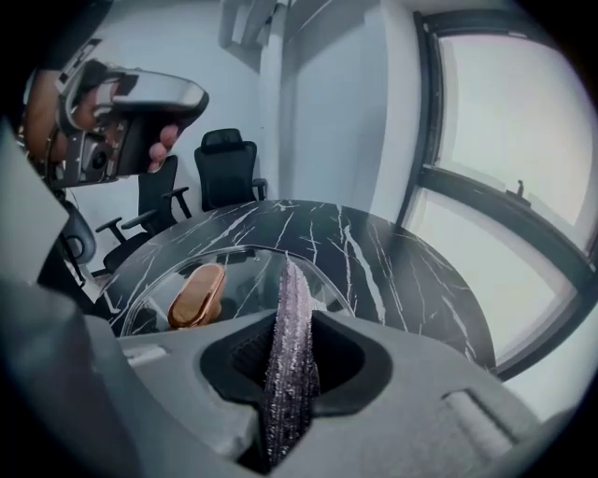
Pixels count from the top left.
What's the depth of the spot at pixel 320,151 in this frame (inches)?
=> 26.7 in
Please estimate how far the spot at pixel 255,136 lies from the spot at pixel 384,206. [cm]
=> 116.8 cm
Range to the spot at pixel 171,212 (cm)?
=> 78.7 cm
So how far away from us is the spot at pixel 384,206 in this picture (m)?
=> 0.519 m
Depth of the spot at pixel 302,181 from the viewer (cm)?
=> 92.7 cm
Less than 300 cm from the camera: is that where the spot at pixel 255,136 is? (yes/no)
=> yes
